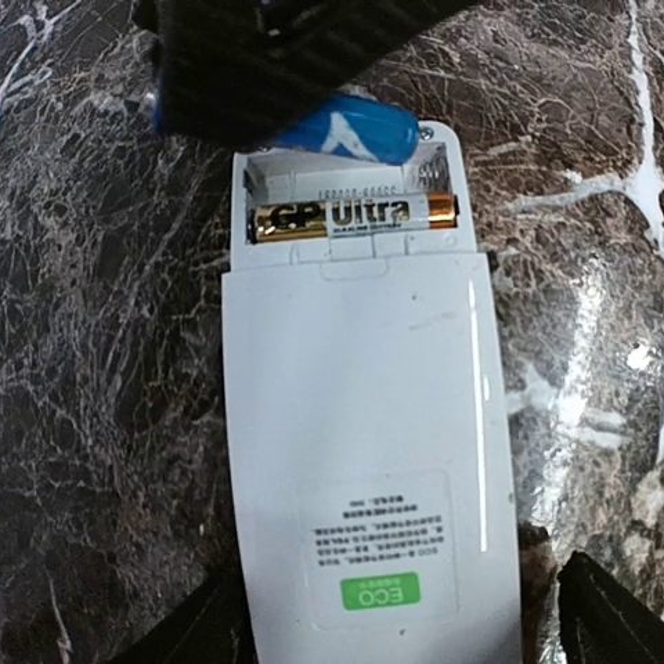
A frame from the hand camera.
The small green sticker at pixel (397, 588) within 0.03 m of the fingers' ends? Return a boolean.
true

